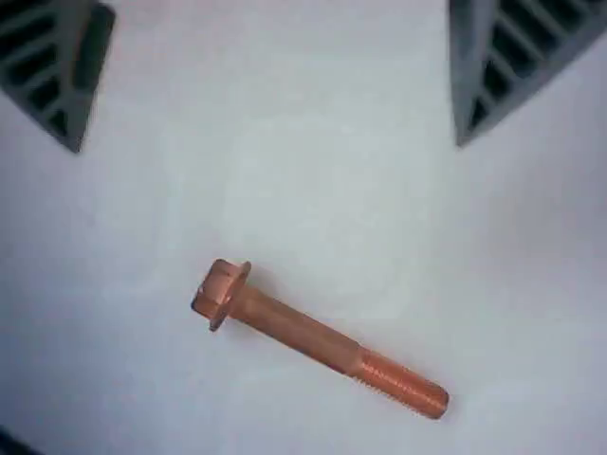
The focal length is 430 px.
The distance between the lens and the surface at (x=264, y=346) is 243 millimeters.
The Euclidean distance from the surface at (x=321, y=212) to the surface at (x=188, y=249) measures 79 millimeters.
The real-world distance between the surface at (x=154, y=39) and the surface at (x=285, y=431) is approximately 240 millimeters.
